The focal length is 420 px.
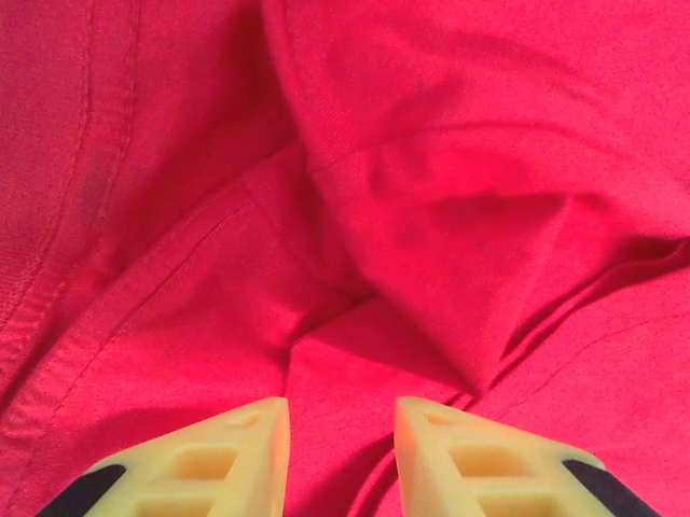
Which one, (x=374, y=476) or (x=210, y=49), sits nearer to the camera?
(x=210, y=49)

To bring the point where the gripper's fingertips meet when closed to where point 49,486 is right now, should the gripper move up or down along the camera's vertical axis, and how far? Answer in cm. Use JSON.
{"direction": "down", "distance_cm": 2.7}

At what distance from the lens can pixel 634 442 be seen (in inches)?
6.32

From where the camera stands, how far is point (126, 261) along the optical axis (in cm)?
10.3

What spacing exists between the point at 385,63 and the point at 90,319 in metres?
0.095

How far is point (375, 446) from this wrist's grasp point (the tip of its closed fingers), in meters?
0.054

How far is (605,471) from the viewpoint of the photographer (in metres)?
0.061

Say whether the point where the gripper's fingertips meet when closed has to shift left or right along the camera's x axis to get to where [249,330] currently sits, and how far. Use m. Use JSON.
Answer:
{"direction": "left", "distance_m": 0.025}

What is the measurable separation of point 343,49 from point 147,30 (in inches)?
1.69

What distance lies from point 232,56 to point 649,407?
182 millimetres

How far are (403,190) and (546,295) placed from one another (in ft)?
0.205

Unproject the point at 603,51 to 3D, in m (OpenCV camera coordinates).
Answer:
(0.072, -0.057, 0.114)

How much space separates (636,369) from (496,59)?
11.9 cm

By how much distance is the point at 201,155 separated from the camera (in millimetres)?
100

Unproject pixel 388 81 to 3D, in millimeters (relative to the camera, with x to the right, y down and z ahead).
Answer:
(12, -42, 100)

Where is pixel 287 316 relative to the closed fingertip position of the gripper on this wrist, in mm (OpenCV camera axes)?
(-15, -20, 22)

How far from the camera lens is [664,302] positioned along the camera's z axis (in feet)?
0.464

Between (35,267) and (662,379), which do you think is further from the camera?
(662,379)

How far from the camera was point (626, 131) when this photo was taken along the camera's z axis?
0.120 m

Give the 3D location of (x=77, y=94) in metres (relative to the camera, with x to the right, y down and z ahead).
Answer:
(-0.056, -0.036, 0.090)

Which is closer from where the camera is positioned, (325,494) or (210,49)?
(210,49)

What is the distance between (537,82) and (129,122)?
0.100 m

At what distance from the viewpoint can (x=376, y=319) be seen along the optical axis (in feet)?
0.409

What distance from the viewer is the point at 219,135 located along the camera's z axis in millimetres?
99

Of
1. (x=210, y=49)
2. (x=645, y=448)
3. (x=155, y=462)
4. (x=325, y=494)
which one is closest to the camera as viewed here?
(x=155, y=462)

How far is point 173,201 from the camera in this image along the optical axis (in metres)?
0.102

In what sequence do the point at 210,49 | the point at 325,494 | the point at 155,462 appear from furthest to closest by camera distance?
1. the point at 325,494
2. the point at 210,49
3. the point at 155,462
